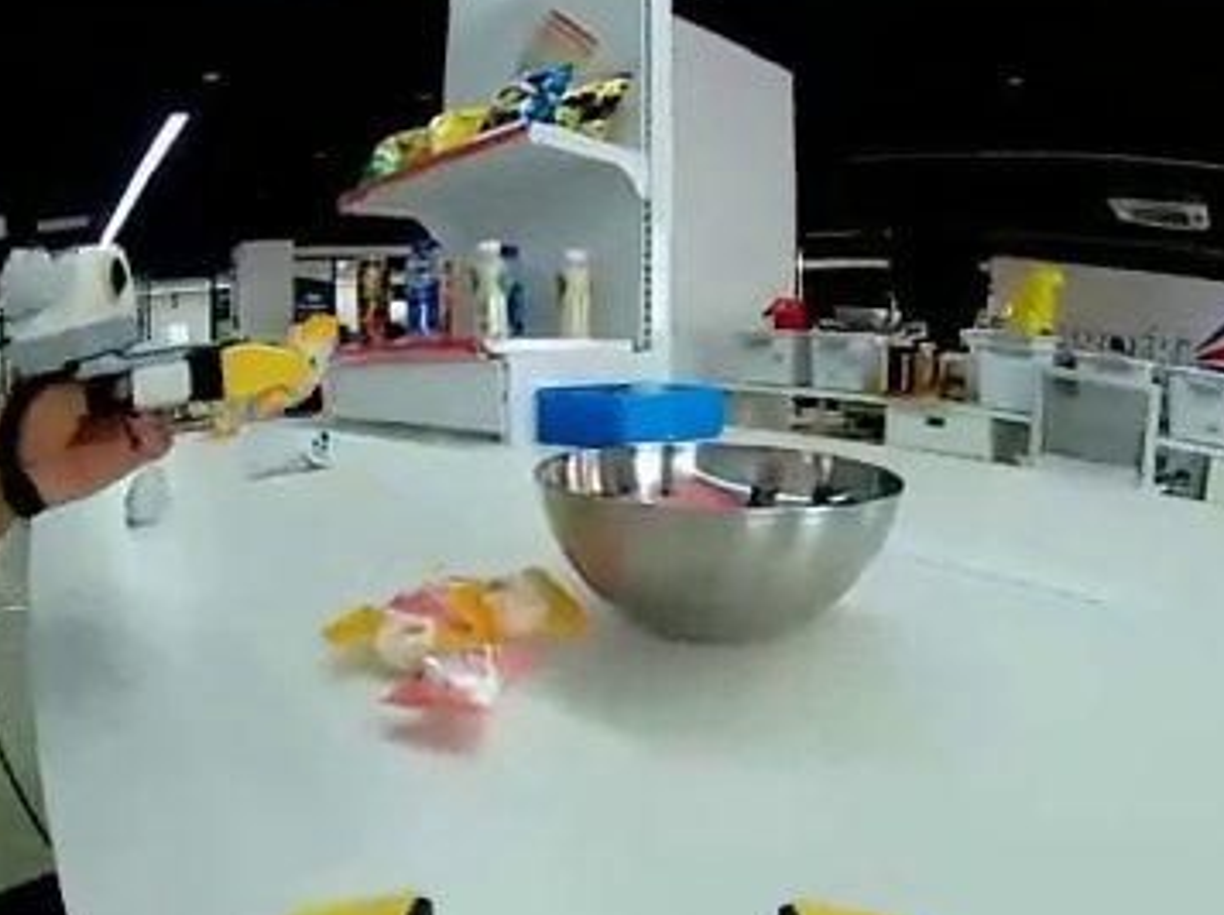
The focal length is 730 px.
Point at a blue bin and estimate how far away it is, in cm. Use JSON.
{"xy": [581, 416], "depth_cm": 108.4}
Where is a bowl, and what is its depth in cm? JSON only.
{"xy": [711, 539], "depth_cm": 30.6}
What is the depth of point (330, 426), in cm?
152.0
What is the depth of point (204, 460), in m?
1.096
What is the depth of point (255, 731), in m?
0.287
